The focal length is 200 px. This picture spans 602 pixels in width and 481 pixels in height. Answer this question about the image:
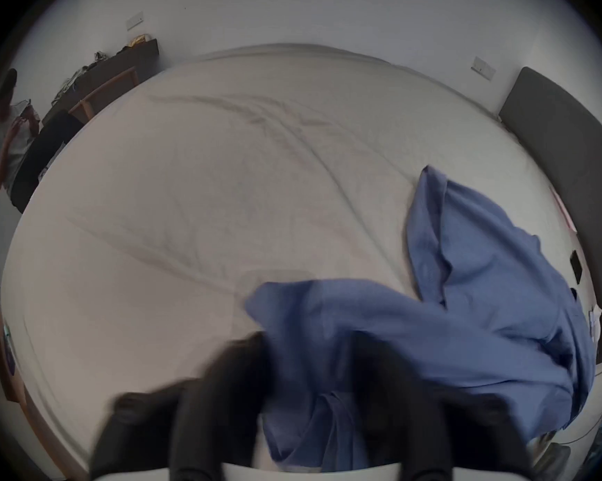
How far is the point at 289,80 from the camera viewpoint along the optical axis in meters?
0.319

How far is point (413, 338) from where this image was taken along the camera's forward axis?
0.129m

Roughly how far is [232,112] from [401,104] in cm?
31.6

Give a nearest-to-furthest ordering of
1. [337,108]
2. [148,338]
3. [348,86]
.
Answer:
[148,338] < [337,108] < [348,86]

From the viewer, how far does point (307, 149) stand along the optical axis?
0.610 ft

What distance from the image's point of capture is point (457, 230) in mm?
165

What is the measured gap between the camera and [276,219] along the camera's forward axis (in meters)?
0.141

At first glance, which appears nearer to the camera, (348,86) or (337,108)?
(337,108)

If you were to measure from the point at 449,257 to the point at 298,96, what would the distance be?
1.016 feet

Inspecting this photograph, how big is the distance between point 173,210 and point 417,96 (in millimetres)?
583

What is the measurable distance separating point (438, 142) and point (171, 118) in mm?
427

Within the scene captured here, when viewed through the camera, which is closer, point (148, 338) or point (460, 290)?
point (148, 338)

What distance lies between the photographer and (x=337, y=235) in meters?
0.137

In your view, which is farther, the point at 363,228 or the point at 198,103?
the point at 198,103

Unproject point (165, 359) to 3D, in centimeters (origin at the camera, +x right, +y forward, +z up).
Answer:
(-8.4, 8.7, -7.1)

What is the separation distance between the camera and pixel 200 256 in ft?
0.403

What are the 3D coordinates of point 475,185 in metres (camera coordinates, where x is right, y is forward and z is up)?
(0.235, 0.192, 0.080)

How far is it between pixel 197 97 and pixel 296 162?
29.4 cm

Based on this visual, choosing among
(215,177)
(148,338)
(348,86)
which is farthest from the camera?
(348,86)

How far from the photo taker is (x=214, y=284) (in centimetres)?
11.4

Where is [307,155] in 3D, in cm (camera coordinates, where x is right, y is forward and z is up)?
(0.6, 18.1, 8.3)

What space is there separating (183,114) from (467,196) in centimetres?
41.8

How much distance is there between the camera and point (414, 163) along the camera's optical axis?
0.629 feet
